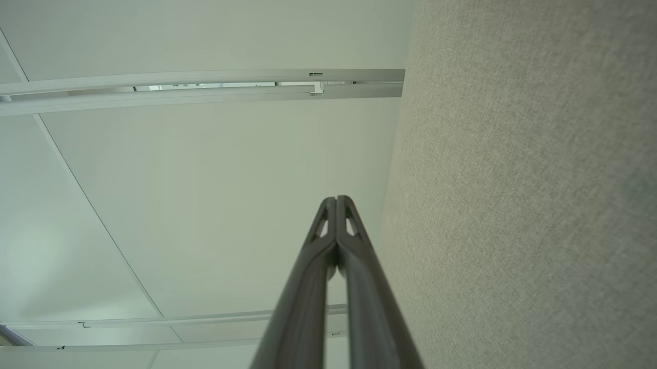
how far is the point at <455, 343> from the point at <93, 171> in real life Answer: 94.3 cm
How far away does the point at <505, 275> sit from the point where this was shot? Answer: 16.0 cm
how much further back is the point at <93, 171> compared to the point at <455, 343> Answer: 48.1 cm
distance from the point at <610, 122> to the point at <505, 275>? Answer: 10.4 cm
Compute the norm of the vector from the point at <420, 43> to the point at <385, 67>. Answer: 38.7 cm
